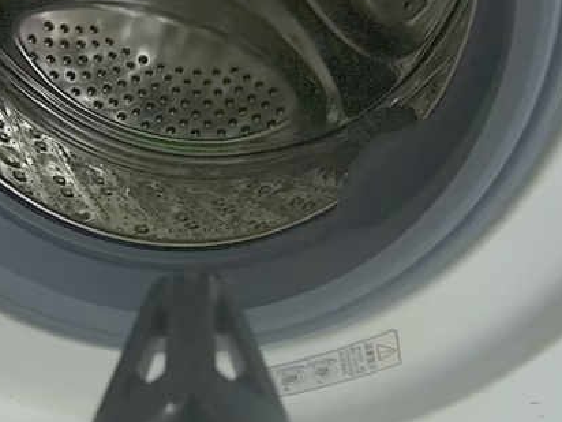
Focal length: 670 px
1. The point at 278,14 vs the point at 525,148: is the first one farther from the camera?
yes
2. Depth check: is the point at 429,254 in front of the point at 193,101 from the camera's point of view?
yes
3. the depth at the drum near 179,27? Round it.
I'd say 0.67 m.
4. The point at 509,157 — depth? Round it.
Maybe 0.32 m.
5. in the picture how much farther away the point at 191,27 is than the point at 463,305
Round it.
It's 0.31 m deeper.
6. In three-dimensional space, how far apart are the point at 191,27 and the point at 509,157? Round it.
Just about 0.43 m.
